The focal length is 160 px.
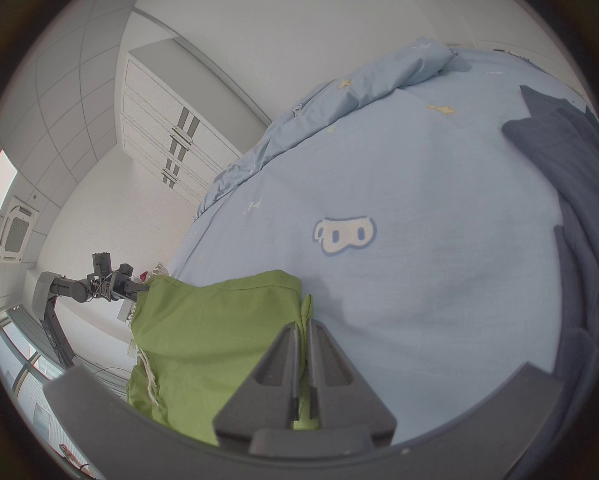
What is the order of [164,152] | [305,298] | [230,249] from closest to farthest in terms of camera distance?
1. [305,298]
2. [230,249]
3. [164,152]

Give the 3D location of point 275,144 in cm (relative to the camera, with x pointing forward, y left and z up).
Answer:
(43.3, 6.7, 28.4)

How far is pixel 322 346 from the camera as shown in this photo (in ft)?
0.224

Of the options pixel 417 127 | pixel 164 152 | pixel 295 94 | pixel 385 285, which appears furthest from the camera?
pixel 164 152

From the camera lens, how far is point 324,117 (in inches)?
13.02

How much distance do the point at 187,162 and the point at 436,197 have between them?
1.940 meters

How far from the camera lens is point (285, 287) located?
11.4cm

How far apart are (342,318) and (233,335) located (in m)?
0.096

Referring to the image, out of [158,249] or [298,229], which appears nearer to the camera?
[298,229]

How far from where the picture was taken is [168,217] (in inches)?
78.56

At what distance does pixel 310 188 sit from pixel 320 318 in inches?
5.93

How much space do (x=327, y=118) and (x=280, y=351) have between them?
1.431 feet

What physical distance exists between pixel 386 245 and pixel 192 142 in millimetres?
1676

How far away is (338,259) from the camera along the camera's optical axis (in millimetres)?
110

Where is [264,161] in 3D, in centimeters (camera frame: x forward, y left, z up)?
(46.8, 10.7, 24.5)

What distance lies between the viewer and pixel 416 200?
0.093 metres

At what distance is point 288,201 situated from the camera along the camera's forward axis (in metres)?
0.214

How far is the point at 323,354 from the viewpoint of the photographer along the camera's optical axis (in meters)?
0.064

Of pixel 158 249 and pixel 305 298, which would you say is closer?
pixel 305 298

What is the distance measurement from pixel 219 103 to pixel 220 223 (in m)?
1.302

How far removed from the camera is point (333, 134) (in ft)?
0.884

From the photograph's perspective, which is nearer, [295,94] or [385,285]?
[385,285]

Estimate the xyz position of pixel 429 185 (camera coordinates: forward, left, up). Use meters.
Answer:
(0.091, -0.092, 0.039)
